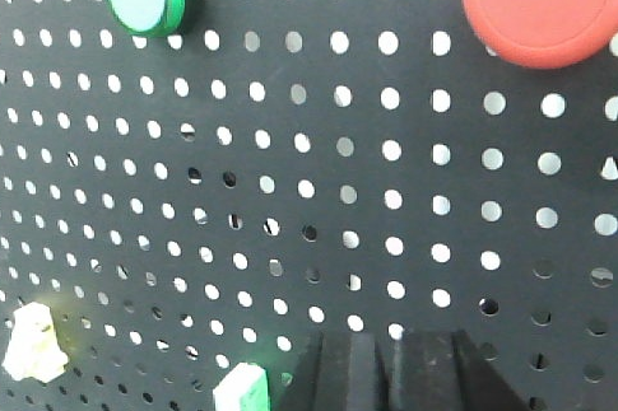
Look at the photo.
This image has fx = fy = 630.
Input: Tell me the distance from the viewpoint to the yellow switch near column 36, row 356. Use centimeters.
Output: 29.9
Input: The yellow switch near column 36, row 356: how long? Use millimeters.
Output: 33
